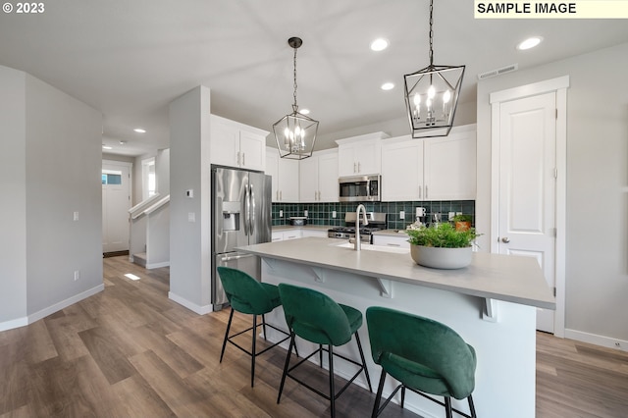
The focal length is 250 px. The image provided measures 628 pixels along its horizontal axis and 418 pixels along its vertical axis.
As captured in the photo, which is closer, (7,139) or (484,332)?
(484,332)

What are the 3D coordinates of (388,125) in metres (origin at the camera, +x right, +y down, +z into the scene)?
(1.28, -1.45, 4.40)

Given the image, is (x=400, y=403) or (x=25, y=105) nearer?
(x=400, y=403)

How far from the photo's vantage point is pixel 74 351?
2344 mm

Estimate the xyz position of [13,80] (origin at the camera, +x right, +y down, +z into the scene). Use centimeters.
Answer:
(-323, -138, 273)

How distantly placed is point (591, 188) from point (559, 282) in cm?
96

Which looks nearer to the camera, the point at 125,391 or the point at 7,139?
the point at 125,391

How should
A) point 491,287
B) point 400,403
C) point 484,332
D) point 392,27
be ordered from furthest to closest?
point 392,27
point 400,403
point 484,332
point 491,287

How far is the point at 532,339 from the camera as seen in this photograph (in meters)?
1.28

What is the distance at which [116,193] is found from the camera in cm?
711

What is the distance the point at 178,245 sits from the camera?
3.50 m

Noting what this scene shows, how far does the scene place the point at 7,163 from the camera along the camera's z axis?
2.73 m

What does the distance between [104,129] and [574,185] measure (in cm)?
698

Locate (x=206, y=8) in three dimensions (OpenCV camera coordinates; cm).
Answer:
(-80, -149, 188)

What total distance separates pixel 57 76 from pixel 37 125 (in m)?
0.62

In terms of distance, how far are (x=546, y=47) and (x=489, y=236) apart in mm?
1909

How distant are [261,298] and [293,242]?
780 millimetres

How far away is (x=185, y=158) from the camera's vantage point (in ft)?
11.0

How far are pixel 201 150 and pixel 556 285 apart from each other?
13.6 feet

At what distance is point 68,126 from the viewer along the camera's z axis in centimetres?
341

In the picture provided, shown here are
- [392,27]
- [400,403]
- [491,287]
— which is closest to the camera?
[491,287]

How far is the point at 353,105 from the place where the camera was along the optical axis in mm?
3740

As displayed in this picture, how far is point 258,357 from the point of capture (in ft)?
7.42
